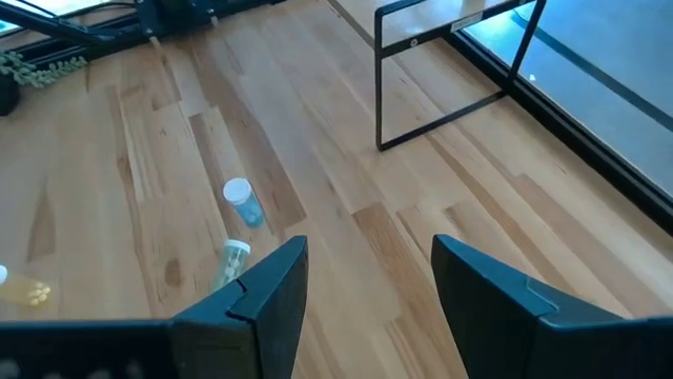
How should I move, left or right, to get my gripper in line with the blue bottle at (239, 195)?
left
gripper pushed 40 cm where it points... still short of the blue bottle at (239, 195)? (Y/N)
N.
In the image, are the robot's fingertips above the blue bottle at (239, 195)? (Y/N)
N.
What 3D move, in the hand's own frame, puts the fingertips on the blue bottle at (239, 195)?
11.2 cm to the left, 6.6 cm down and 21.2 cm forward.
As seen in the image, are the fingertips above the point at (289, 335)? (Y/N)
Y.
